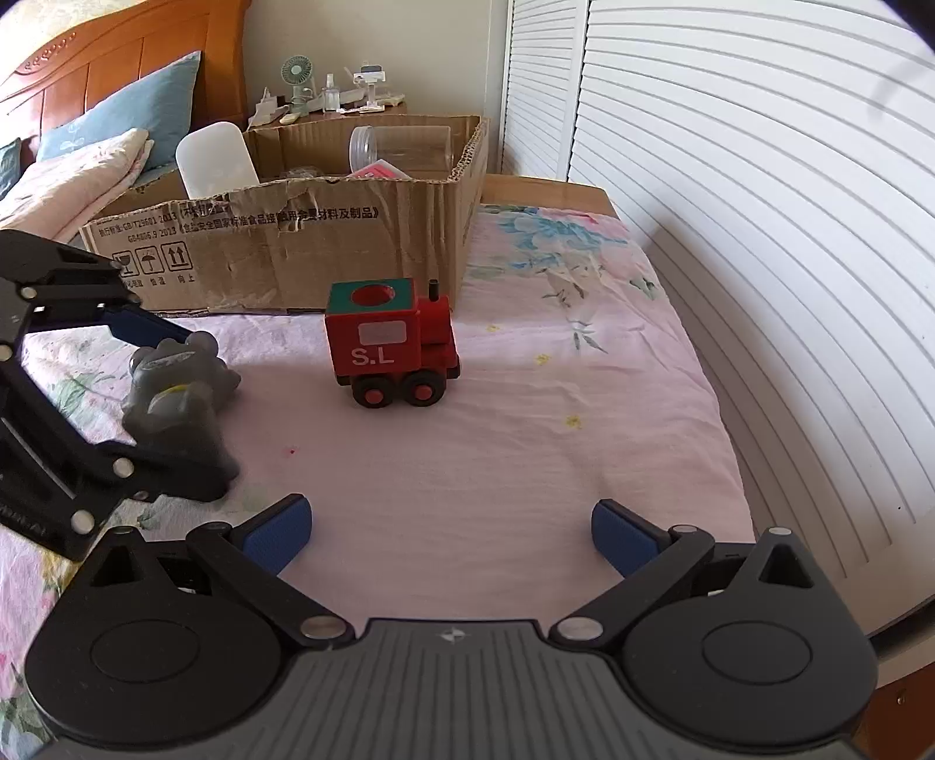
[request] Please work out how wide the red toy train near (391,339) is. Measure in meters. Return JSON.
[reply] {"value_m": 0.049}
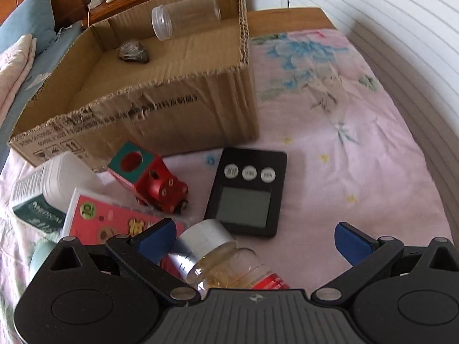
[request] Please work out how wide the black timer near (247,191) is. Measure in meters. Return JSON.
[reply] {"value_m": 0.051}
